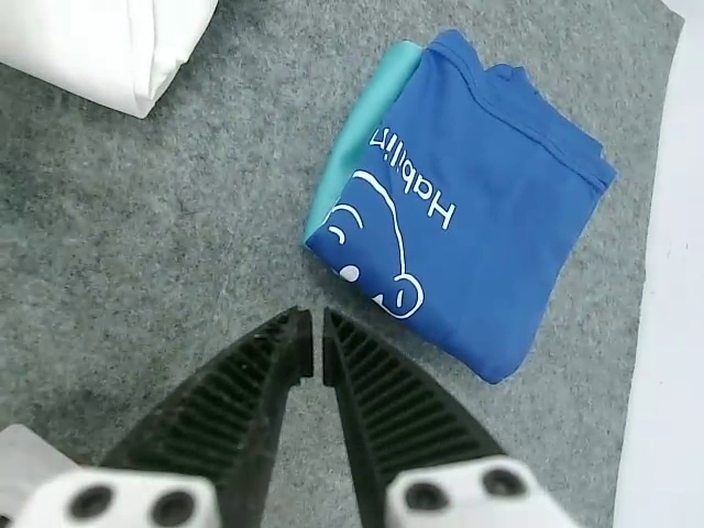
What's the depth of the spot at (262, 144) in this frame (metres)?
roughly 0.277 m

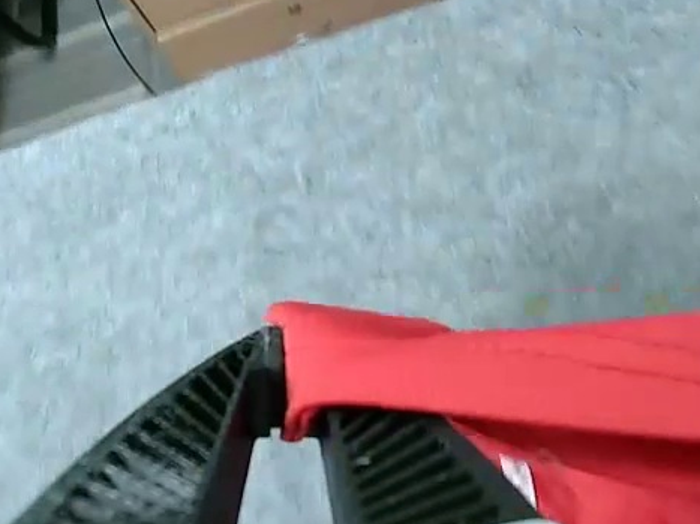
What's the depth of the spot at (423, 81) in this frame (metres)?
roughly 0.363 m

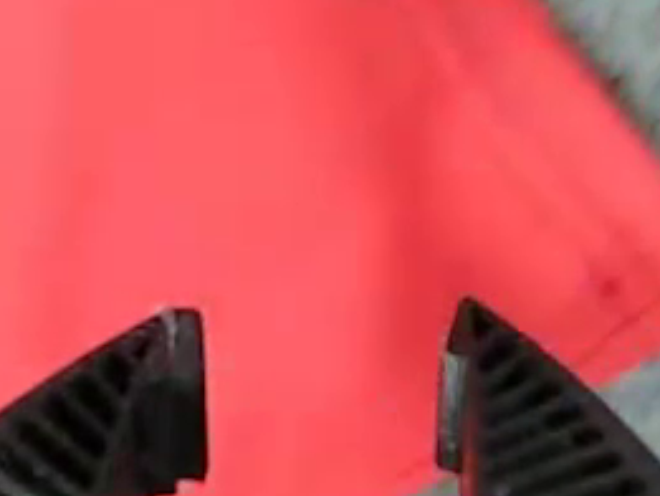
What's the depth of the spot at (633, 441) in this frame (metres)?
roughly 0.109 m

